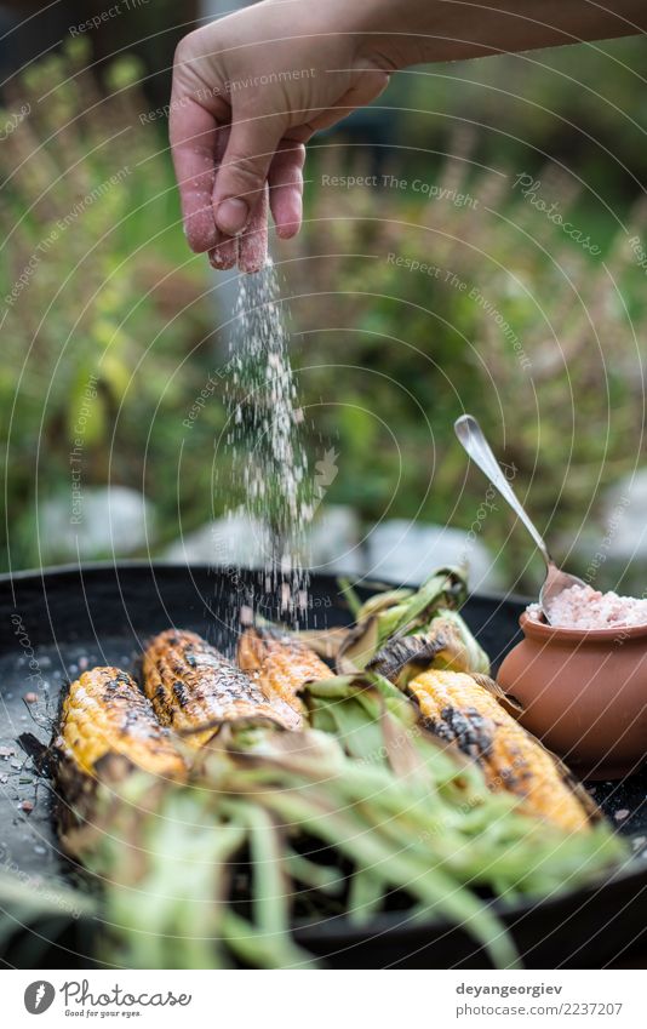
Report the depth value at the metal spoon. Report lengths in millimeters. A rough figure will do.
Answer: 768
